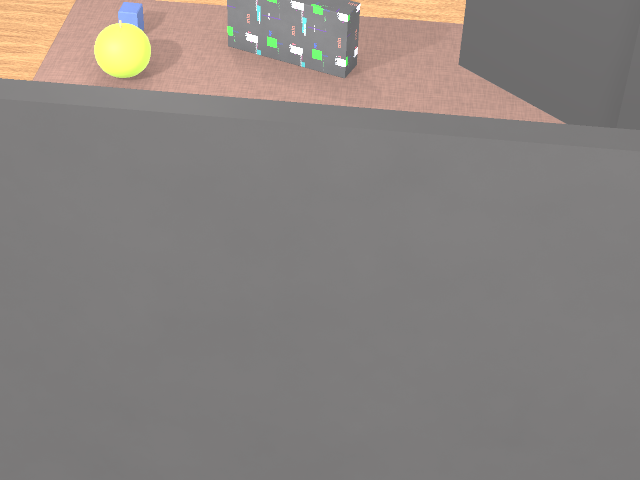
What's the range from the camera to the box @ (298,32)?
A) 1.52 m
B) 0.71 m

A

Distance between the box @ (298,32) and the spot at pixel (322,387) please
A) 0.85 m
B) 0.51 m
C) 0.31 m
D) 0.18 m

A

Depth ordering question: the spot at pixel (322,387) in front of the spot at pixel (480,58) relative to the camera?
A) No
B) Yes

B

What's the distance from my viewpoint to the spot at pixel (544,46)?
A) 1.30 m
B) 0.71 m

A

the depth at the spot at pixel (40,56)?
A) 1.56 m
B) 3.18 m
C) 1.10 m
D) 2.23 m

B

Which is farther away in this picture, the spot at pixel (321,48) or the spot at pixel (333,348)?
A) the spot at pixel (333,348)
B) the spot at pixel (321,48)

B

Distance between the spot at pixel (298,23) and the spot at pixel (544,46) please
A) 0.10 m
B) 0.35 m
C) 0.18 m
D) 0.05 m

B

